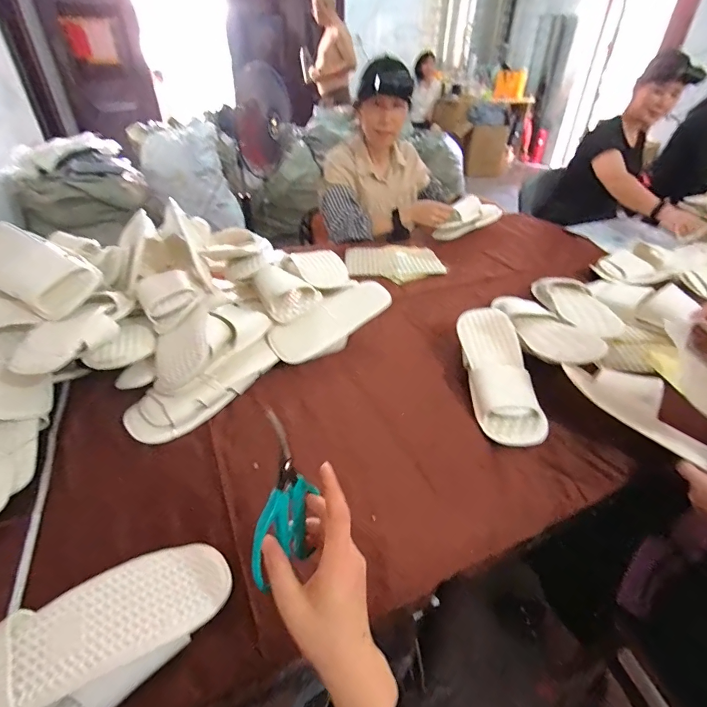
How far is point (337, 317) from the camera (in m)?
0.78
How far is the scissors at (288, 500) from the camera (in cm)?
35.3
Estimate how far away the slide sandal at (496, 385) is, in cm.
74.4
